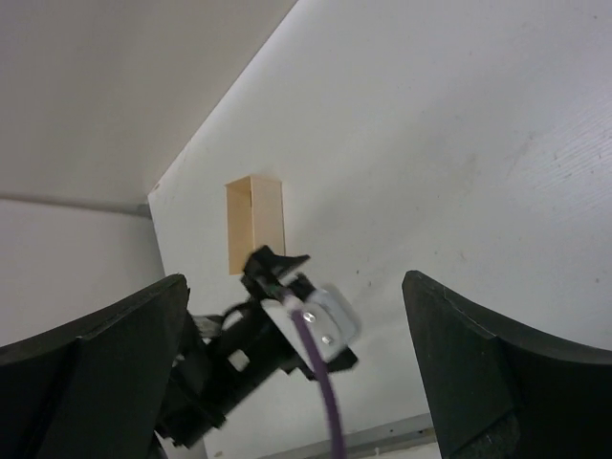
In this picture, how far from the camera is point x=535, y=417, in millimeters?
Point x=535, y=417 sits about 64 mm away.
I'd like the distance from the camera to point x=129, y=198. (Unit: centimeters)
The camera is 102.4 cm from point x=129, y=198.
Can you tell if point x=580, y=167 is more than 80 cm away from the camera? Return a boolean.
false
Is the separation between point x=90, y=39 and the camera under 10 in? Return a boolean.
false
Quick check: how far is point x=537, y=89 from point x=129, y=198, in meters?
0.962 m
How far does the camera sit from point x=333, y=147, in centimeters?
It's roughly 60.5 cm from the lens.
